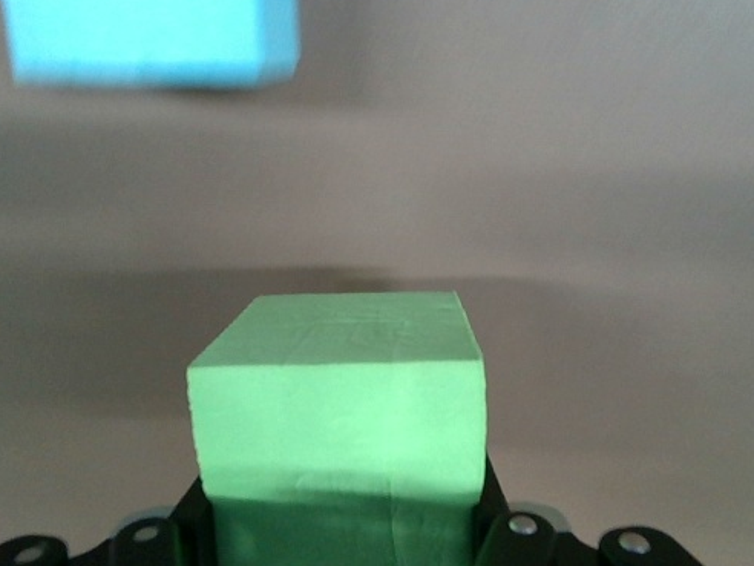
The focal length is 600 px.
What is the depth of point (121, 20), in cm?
14.0
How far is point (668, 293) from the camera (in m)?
0.226
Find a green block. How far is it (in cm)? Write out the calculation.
Position in the image: (337, 407)
Endpoints: (198, 454), (485, 454)
Size in pixels = 485 - 198 = 287 px
Real size ~ 5.7 cm
Distance from the camera = focal length * real size / size in pixels = 600 * 5.7 / 287 = 11.9 cm
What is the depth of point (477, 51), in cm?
19.9
